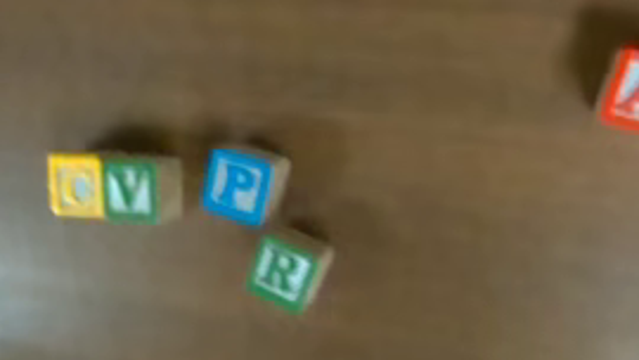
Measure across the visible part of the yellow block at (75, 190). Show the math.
Physical size ≈ 3.1 cm
Edges: (75, 155), (75, 216)
Apparent size = 216 - 155 = 61 px
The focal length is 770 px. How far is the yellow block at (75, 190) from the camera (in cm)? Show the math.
Distance = focal length · physical size / apparent size = 770 · 3.1 / 61 = 39.1 cm
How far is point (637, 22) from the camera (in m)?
0.330
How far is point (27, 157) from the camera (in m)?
0.426
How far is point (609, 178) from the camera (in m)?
0.349
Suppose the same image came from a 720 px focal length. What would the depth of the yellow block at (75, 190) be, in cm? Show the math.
Distance = focal length · physical size / apparent size = 720 · 3.1 / 61 = 36.6 cm
